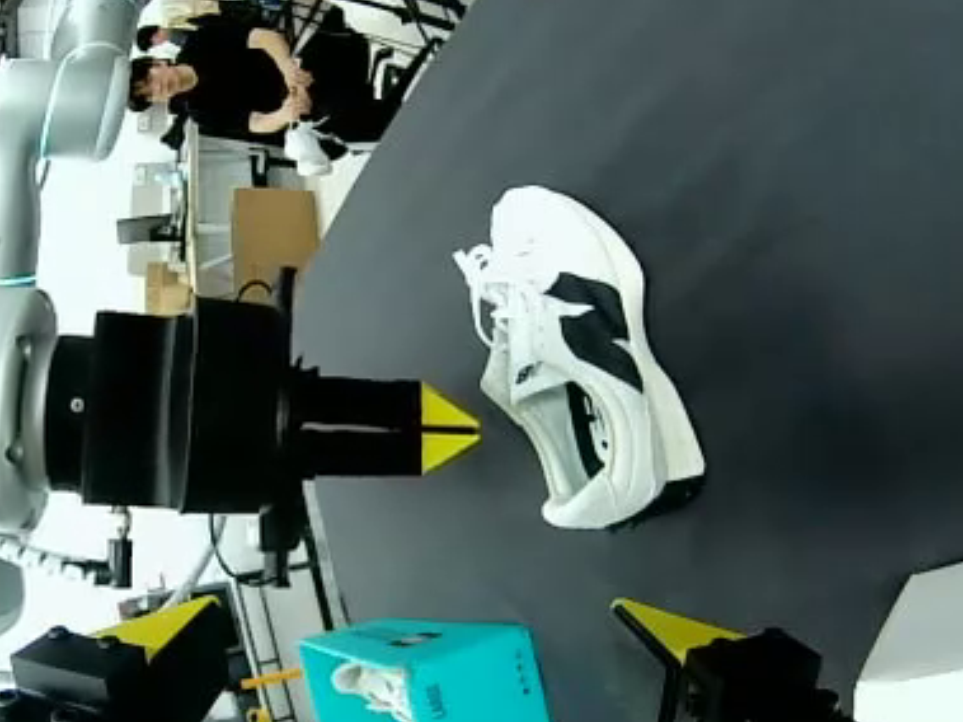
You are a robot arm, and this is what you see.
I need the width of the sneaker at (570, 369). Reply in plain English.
Maybe 13.1 cm.
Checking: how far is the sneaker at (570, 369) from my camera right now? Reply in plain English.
Approximately 34.2 cm.
